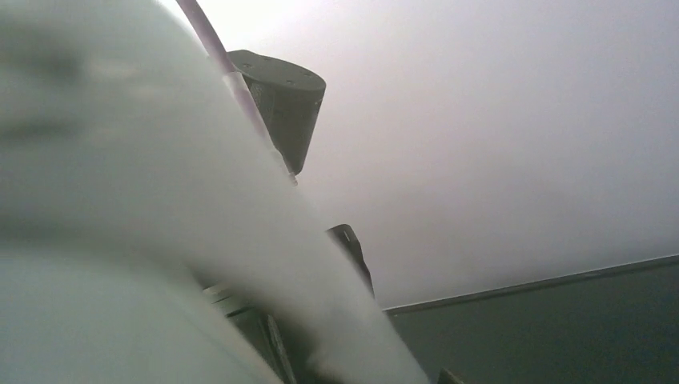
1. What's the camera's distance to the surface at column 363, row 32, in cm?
It's 50.8 cm away.
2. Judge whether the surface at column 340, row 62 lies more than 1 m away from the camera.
No
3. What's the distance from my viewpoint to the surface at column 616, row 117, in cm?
Its depth is about 51.4 cm.
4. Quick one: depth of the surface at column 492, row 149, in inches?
Depth: 21.7 in.
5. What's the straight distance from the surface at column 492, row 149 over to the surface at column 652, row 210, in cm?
Roughly 28.6 cm.
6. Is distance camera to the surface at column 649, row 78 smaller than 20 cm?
No
